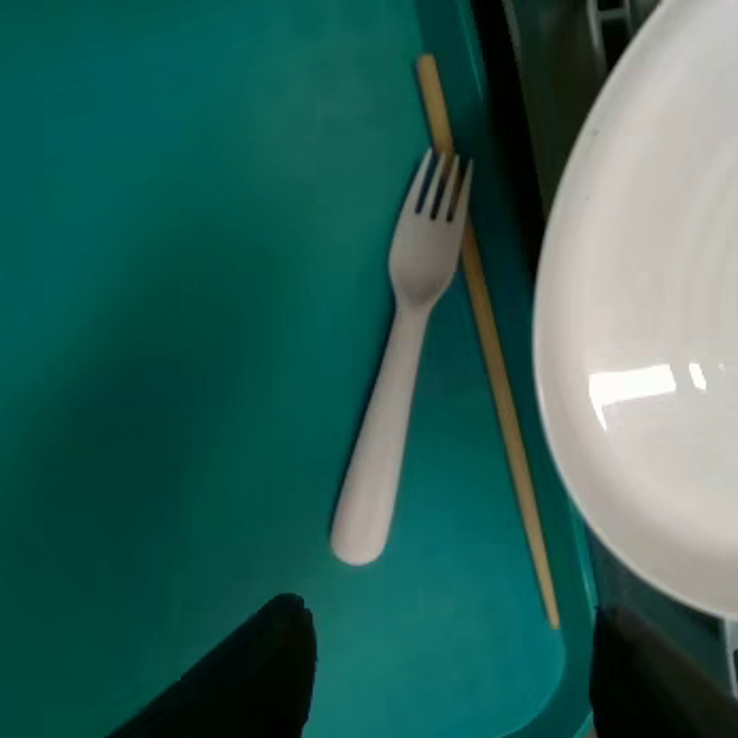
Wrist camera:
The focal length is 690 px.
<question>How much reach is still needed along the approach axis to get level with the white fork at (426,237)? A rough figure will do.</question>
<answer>183 mm</answer>
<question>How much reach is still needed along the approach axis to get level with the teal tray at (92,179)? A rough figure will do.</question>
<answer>165 mm</answer>
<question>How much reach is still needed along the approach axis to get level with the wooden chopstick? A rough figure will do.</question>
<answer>198 mm</answer>
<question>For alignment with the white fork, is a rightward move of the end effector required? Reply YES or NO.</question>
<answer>NO</answer>
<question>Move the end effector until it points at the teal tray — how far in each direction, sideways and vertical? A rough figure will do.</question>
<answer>Left by 121 mm, up by 33 mm</answer>
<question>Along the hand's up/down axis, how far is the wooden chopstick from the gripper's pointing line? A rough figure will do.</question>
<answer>Up by 52 mm</answer>
